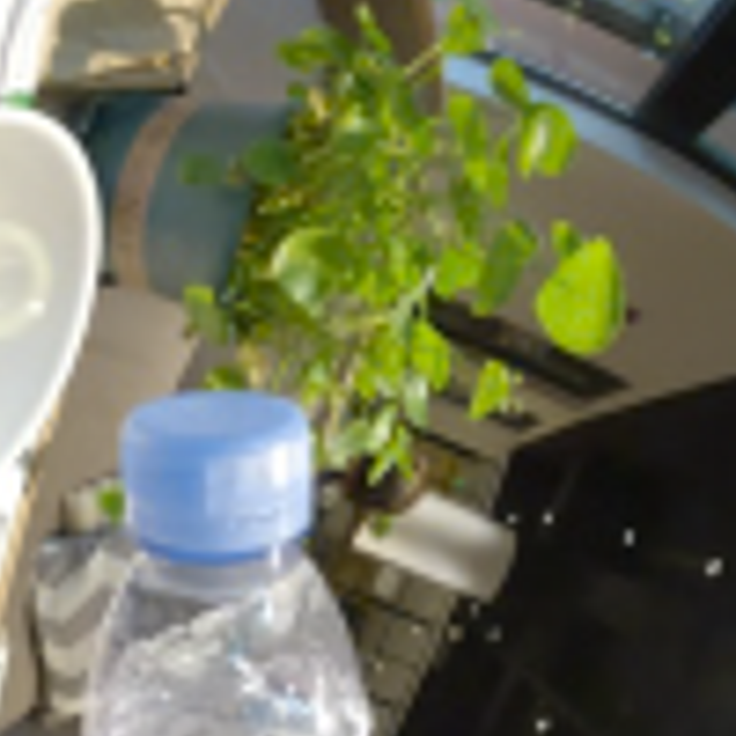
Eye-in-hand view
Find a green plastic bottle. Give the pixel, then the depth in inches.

not visible

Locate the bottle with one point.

x=231, y=710

